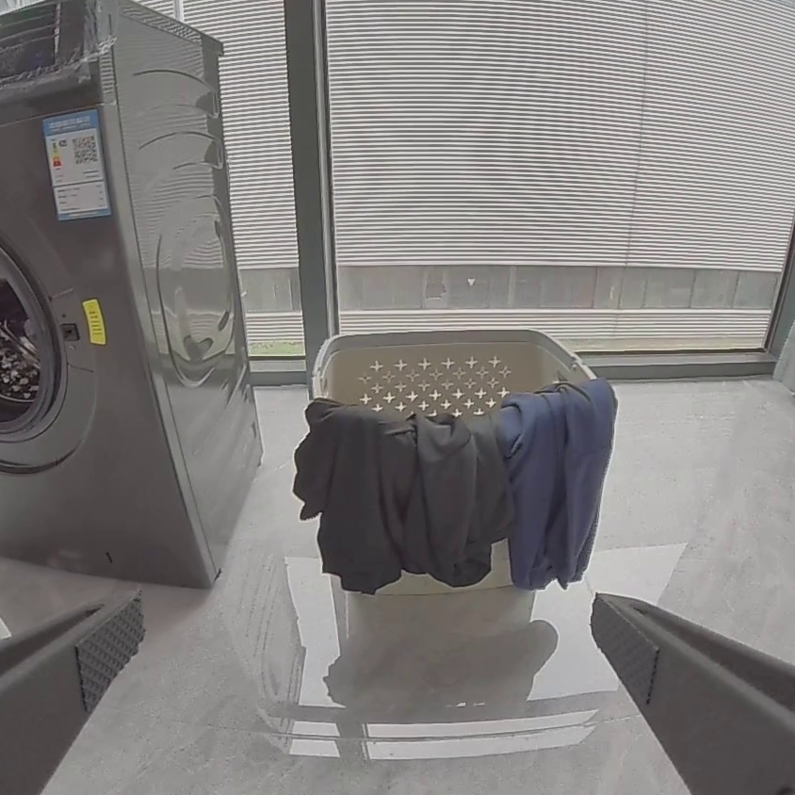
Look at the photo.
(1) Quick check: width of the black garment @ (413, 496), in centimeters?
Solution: 26.8 centimeters wide.
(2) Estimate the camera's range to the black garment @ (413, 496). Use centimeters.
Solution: Roughly 56.2 centimeters from the viewpoint.
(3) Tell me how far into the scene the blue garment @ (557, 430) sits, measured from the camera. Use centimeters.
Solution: That's 55.0 centimeters.
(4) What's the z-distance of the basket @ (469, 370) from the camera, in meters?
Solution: That's 0.812 meters.
